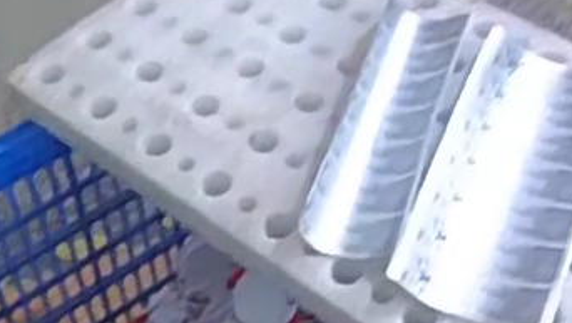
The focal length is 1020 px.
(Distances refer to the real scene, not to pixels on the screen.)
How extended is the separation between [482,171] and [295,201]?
16.2 cm

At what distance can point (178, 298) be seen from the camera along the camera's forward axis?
125.4cm

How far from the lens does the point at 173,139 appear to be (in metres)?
0.893

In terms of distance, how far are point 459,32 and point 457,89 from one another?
0.069 metres

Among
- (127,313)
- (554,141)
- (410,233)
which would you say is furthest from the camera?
(127,313)

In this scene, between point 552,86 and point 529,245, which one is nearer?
point 529,245

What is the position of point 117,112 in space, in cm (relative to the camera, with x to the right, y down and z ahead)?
(-15.0, -4.3, 91.8)

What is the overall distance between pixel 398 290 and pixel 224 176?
0.186 metres

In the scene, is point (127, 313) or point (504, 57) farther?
point (127, 313)

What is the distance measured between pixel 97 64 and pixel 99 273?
287mm

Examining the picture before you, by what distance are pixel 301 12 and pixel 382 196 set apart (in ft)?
0.833

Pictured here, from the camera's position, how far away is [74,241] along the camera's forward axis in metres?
1.091

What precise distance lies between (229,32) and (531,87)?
0.952 feet

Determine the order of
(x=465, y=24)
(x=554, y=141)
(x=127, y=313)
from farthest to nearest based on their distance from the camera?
(x=127, y=313), (x=465, y=24), (x=554, y=141)

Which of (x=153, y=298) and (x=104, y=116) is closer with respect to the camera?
(x=104, y=116)

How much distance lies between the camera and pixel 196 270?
124.5 centimetres

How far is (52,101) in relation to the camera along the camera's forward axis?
940 millimetres

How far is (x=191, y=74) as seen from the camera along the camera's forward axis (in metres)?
0.955

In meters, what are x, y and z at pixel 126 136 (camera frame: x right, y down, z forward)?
(-0.139, -0.022, 0.895)

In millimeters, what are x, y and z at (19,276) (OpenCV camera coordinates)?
(-276, 119, 1062)

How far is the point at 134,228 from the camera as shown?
1129 millimetres

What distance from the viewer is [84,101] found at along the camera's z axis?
3.073 ft

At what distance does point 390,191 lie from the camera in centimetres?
84.1
